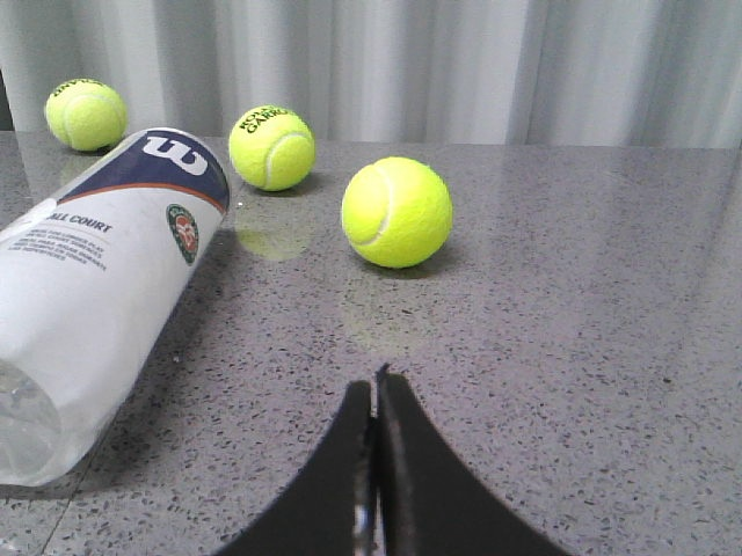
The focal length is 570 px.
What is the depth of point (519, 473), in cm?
20.8
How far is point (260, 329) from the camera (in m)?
0.28
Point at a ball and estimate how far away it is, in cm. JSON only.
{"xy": [397, 211], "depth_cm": 31.7}
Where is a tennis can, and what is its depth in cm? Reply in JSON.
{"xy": [99, 291], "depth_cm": 20.3}
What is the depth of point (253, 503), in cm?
19.1
